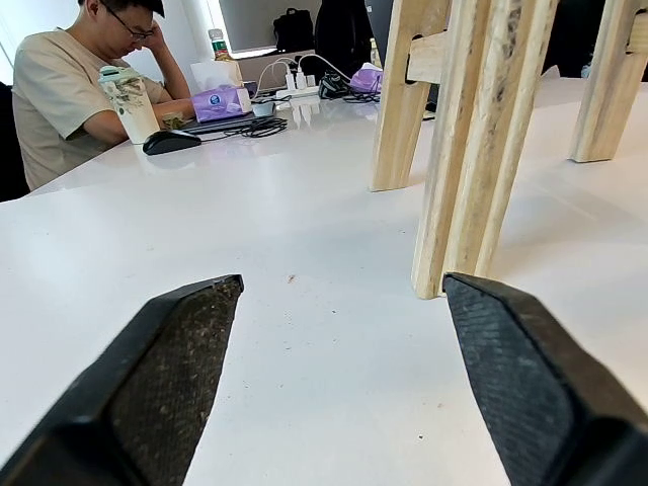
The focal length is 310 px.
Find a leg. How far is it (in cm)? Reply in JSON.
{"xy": [415, 17], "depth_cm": 23.5}
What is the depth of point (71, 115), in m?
0.77
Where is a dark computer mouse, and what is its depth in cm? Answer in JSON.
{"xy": [167, 141], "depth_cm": 66.9}
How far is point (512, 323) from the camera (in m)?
0.06
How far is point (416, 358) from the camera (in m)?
0.15
